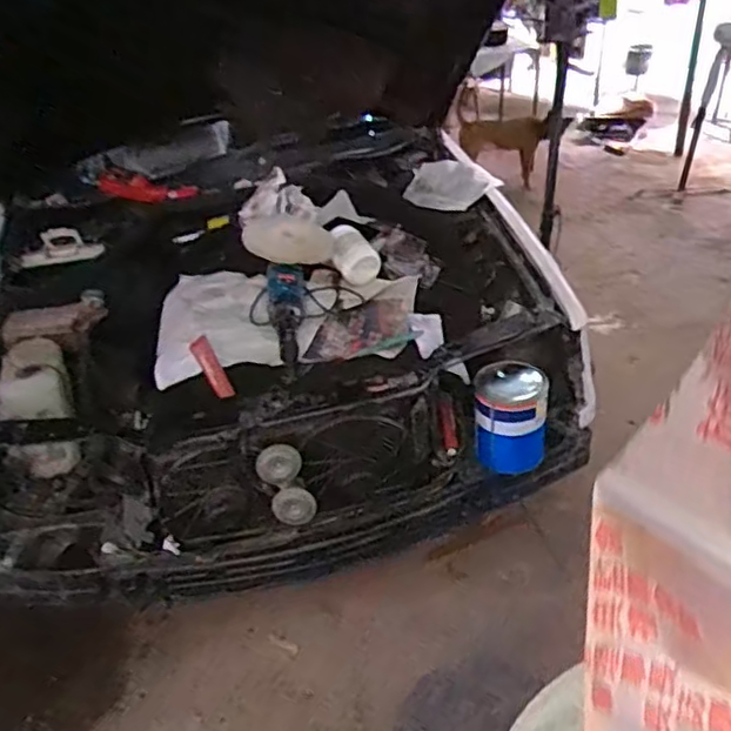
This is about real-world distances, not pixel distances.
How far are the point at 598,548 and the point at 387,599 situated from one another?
162.3cm

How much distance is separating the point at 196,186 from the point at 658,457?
2.343m

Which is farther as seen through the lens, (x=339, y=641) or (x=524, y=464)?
(x=339, y=641)

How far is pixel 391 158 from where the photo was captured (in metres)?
2.495

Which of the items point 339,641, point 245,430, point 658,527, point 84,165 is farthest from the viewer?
point 84,165

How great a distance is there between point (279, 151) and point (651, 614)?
2041 mm

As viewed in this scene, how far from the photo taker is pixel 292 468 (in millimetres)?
1547

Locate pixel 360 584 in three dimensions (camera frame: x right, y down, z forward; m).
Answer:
(-0.015, 0.627, 2.038)

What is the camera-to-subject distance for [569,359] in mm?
1806

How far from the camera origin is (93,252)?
2275 mm

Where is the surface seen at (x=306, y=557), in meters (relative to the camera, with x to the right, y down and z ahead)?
(-0.139, 0.449, 1.665)

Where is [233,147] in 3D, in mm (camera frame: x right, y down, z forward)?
(-478, -788, 2575)

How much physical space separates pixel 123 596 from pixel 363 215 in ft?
4.309

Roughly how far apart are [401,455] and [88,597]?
2.525 ft

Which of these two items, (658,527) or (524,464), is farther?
(524,464)

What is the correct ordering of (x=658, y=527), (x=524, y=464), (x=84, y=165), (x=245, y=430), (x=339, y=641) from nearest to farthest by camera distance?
(x=658, y=527) → (x=245, y=430) → (x=524, y=464) → (x=339, y=641) → (x=84, y=165)

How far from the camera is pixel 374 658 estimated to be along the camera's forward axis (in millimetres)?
1834

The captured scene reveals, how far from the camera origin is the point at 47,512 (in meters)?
1.645

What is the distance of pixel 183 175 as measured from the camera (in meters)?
2.451

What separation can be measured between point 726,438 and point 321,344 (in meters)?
1.408

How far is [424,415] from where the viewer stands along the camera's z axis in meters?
1.638

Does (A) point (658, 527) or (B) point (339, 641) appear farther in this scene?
(B) point (339, 641)

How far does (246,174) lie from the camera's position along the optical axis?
2.632 meters
